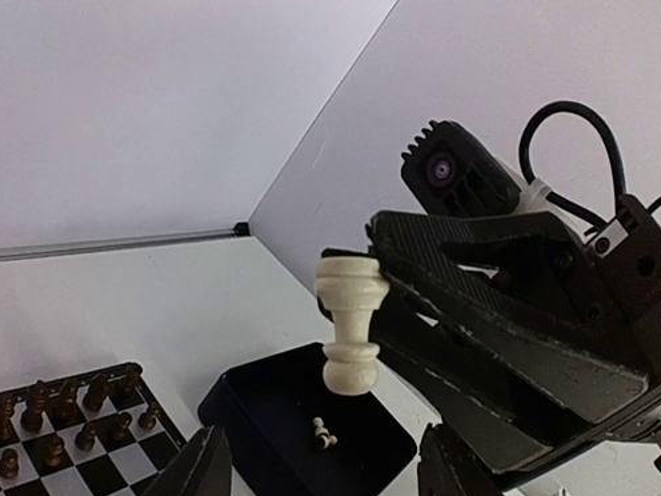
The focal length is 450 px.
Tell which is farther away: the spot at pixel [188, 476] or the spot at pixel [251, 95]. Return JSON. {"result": "spot at pixel [251, 95]"}
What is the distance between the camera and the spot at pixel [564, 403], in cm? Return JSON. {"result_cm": 9.8}
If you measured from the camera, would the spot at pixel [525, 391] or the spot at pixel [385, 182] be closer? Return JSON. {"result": "spot at pixel [525, 391]"}
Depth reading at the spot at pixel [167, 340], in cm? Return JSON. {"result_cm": 47.4}
